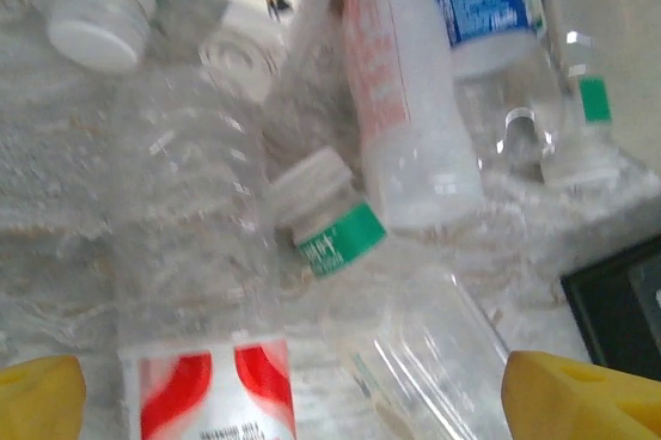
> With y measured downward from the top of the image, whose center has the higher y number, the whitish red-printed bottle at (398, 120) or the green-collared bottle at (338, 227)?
The green-collared bottle
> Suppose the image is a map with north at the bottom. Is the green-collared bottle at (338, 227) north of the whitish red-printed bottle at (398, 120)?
Yes
